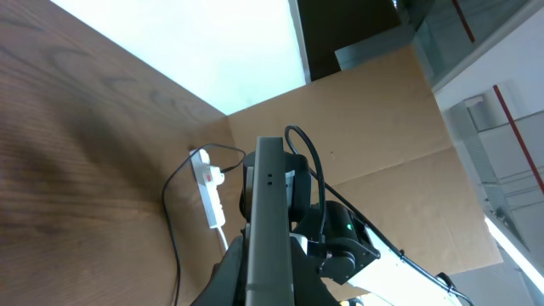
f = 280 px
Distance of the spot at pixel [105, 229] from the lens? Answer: About 15.2 inches
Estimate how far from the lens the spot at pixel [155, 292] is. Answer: About 17.2 inches
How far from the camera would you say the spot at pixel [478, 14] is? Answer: About 96.8 inches
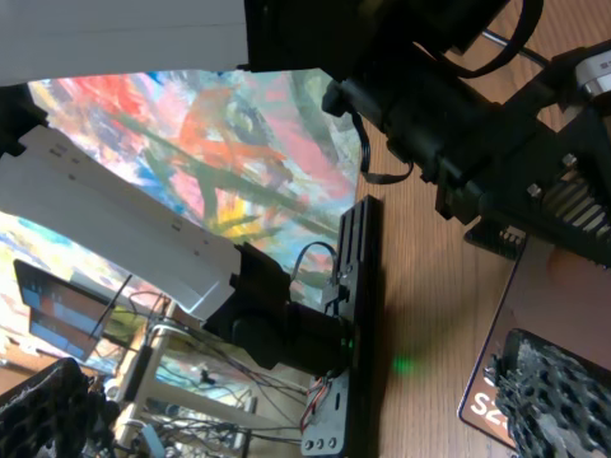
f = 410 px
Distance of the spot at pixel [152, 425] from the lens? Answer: About 51.6 inches
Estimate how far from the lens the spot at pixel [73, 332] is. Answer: About 74.5 inches
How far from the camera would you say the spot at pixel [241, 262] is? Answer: About 14.6 inches
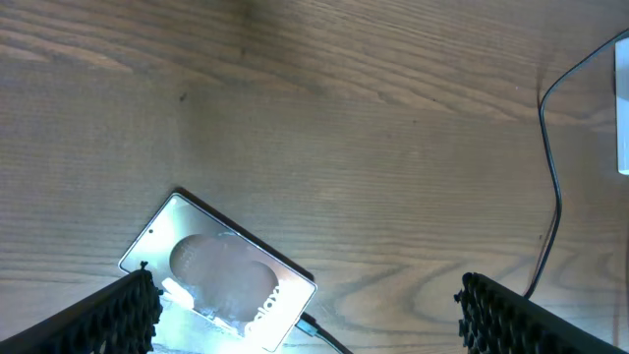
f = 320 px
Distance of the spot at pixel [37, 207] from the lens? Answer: About 9.9 inches
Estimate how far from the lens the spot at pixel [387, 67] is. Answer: About 14.1 inches
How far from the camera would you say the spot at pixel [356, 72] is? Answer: About 13.6 inches
